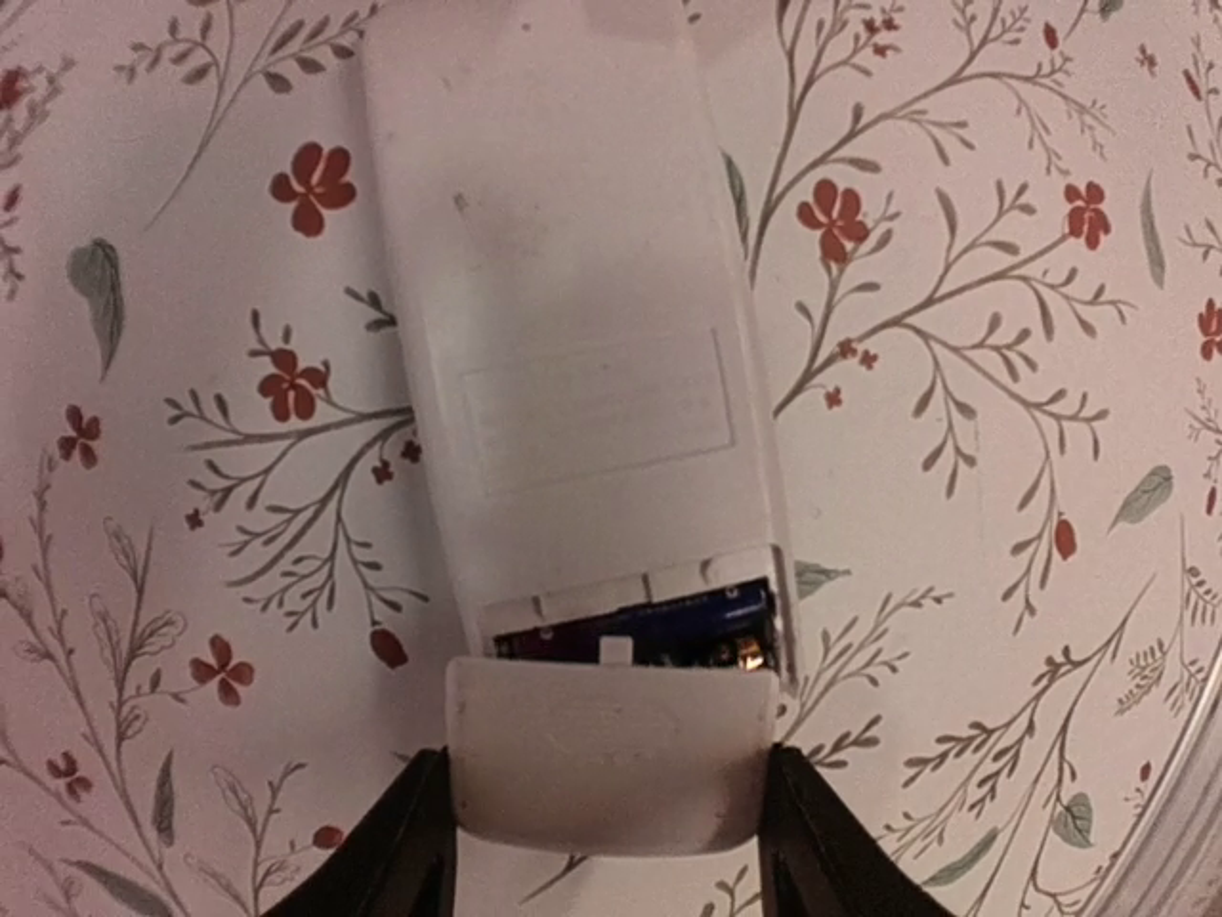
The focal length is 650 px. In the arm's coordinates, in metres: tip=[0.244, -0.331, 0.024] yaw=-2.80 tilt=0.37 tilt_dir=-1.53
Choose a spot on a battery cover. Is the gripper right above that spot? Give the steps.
Battery cover: at (611, 767)
Spot straight below the gripper: (607, 785)
Gap right in the image ≈ 0.000 m
Gap up in the image ≈ 0.006 m
Image right, in the arm's axes = (cos(yaw), sin(yaw)) = (cos(-2.80), sin(-2.80)) = (-0.942, -0.335)
Image up, in the arm's axes = (-sin(yaw), cos(yaw)) = (0.335, -0.942)
Move = gap right * image right + gap up * image up = 0.000 * (-0.942, -0.335) + 0.006 * (0.335, -0.942) = (0.002, -0.006) m
Goal = tip + move = (0.244, -0.331) + (0.002, -0.006) = (0.246, -0.337) m
Length of the move = sqrt(0.002^2 + (-0.006)^2) = 0.006 m
Lined up (within 0.02 m)? 0.006 < 0.02, so yes
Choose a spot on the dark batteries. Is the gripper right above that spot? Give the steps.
Dark batteries: at (669, 627)
Spot straight below the gripper: (607, 785)
Gap right in the image ≈ 0.011 m
Gap up in the image ≈ 0.024 m
Image right, in the arm's axes = (cos(yaw), sin(yaw)) = (cos(-2.80), sin(-2.80)) = (-0.942, -0.335)
Image up, in the arm's axes = (-sin(yaw), cos(yaw)) = (0.335, -0.942)
Move = gap right * image right + gap up * image up = 0.011 * (-0.942, -0.335) + 0.024 * (0.335, -0.942) = (-0.002, -0.026) m
Goal = tip + move = (0.244, -0.331) + (-0.002, -0.026) = (0.242, -0.357) m
Length of the move = sqrt((-0.002)^2 + (-0.026)^2) = 0.026 m
Lined up (within 0.02 m)? 0.026 >= 0.02, so no
